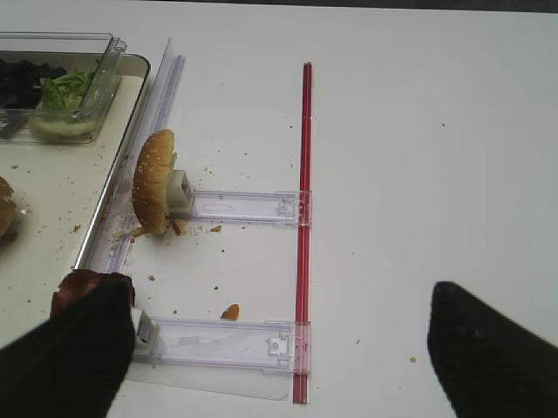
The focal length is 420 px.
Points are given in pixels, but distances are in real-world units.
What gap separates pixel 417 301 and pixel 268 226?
0.145 m

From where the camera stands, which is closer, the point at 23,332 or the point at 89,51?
the point at 23,332

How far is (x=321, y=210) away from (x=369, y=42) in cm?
28.9

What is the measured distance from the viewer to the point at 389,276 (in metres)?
0.369

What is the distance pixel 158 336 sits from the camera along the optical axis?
336 millimetres

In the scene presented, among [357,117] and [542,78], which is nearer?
[357,117]

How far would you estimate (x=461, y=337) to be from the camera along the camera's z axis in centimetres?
10.0

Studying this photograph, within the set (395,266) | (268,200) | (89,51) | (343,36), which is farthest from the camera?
(343,36)

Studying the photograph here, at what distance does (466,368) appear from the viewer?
0.099 metres

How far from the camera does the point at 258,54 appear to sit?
22.05 inches

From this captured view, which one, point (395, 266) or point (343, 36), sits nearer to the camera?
point (395, 266)

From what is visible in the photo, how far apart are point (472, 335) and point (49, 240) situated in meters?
0.385

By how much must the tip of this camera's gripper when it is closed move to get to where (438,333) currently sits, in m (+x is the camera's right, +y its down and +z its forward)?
(0.041, 0.003, -0.007)

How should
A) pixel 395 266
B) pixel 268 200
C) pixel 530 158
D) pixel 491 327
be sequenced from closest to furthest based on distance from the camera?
pixel 491 327, pixel 395 266, pixel 268 200, pixel 530 158

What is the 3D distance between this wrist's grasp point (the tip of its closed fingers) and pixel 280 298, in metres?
0.243

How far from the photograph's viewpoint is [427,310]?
0.352 meters

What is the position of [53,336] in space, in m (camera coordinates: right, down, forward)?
(-0.046, 0.028, 0.086)

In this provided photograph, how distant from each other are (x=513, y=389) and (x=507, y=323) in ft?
0.053

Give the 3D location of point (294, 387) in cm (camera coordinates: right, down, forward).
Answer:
(0.9, 14.1, 31.5)

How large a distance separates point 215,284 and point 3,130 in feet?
0.973

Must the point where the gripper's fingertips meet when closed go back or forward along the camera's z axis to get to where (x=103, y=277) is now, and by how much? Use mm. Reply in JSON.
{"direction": "forward", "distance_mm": 191}

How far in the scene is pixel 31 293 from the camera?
35.6 cm

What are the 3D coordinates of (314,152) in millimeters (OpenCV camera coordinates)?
(35, -46, 457)

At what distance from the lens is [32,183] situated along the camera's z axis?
0.425 m

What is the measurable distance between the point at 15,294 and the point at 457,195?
16.07 inches

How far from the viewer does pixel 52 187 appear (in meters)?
0.423

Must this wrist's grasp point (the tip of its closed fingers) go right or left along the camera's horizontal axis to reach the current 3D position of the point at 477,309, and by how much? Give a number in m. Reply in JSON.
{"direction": "right", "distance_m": 0.045}
